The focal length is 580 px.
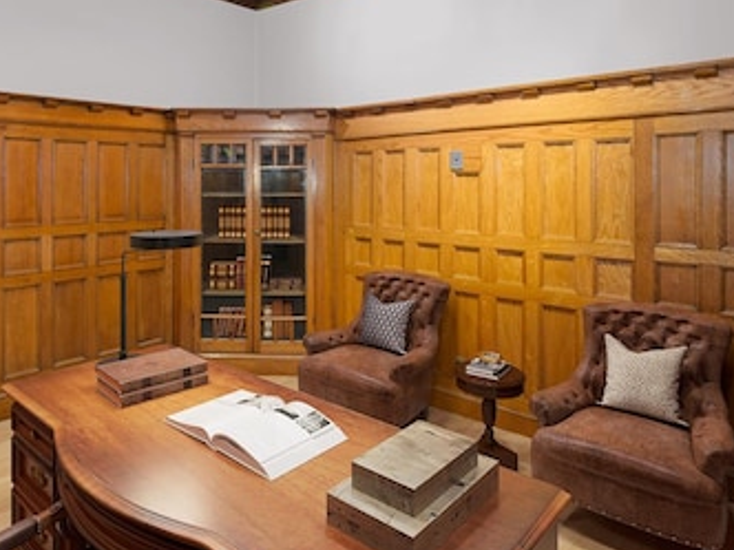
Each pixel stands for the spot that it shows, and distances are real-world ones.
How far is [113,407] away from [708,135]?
10.2ft

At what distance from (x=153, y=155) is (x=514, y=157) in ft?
9.19

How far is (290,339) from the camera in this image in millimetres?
4790

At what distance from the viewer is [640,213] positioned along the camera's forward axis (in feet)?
11.0

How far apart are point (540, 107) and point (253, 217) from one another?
91.3 inches

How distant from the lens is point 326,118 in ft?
14.8

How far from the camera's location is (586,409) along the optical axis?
118 inches

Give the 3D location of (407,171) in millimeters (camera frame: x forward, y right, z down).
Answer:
(4278, 282, -782)

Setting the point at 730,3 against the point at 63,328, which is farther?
the point at 63,328

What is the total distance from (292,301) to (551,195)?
220 cm

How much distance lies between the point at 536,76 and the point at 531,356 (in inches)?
70.2

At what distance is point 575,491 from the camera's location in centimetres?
270

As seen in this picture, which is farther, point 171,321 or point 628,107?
point 171,321

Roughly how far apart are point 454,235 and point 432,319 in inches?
24.7

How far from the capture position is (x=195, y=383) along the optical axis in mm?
2242

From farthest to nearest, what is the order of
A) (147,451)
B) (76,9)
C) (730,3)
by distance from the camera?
(76,9) → (730,3) → (147,451)

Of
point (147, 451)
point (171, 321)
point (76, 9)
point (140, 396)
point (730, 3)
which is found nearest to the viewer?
point (147, 451)

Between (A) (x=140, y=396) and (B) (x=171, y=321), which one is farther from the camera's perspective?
(B) (x=171, y=321)

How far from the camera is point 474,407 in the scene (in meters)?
4.09

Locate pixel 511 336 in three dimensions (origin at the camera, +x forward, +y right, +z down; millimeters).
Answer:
(3904, 918, 387)

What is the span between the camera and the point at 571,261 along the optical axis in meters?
3.65

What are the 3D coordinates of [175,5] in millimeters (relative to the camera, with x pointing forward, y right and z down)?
(4519, -1599, -2251)

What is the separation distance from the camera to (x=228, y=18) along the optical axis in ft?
16.2
